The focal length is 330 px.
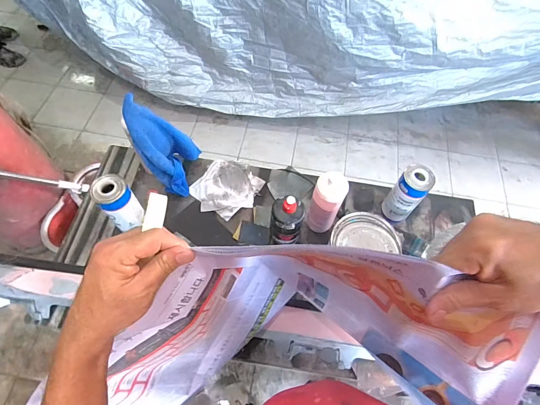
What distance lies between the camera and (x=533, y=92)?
2.000 m

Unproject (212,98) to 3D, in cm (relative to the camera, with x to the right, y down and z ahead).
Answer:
(-34.4, -63.1, 202.8)

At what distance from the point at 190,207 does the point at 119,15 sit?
1332 millimetres

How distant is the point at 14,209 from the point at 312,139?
155.6cm

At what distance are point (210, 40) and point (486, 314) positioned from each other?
1.873 meters

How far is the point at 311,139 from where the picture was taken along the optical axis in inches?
83.14

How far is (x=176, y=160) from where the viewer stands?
3.354 feet

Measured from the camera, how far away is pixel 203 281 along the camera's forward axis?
38.4 cm

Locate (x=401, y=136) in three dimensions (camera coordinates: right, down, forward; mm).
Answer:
(901, -450, 2233)

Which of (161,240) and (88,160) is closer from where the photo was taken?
(161,240)

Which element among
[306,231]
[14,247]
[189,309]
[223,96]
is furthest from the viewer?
[223,96]

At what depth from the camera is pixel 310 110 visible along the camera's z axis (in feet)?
6.539

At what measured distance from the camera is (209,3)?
5.589ft

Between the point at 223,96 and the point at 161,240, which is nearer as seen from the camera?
the point at 161,240

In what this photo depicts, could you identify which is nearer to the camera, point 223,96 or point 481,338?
point 481,338

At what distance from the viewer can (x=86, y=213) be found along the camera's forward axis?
1.016 meters

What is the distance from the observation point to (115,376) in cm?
46.5

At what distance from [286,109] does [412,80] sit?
2.431 feet

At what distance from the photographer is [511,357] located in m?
0.358

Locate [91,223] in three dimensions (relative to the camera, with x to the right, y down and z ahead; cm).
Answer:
(-53.3, 6.3, 101.2)

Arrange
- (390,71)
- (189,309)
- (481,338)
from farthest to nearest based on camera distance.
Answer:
(390,71) → (189,309) → (481,338)

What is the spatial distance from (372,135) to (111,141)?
164.8 centimetres

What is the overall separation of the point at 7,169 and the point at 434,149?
2.336 meters
